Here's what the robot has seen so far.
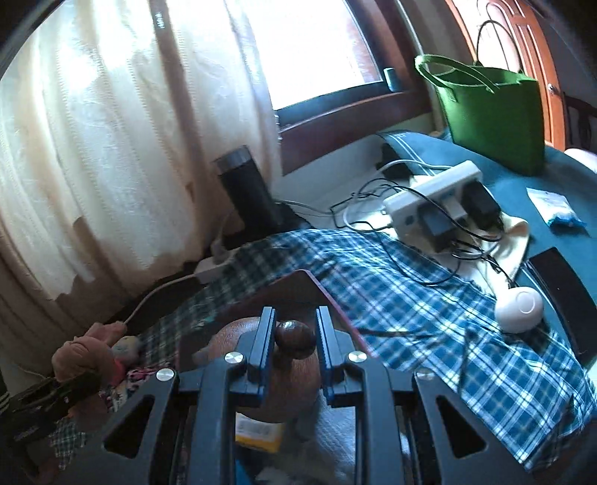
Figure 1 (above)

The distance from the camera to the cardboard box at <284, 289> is 25.6 centimetres.
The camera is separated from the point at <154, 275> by 44.8 centimetres.
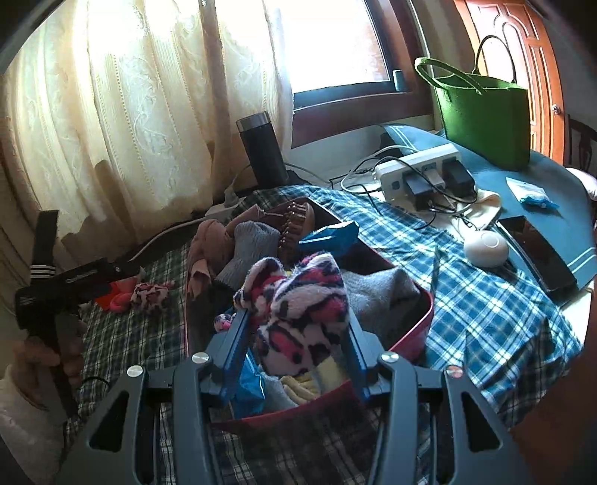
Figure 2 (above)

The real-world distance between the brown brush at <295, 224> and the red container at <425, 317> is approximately 17.4 centimetres.
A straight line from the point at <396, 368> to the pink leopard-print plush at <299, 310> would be 4.5 centimetres long.
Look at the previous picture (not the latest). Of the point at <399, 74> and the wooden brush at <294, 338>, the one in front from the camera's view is the wooden brush at <294, 338>.
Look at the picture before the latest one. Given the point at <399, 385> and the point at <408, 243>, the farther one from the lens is the point at <408, 243>.
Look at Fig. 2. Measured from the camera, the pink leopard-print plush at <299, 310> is 9.2 centimetres away.
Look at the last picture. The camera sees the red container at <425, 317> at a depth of 12.0 centimetres.
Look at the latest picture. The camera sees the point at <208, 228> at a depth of 24.2 centimetres.
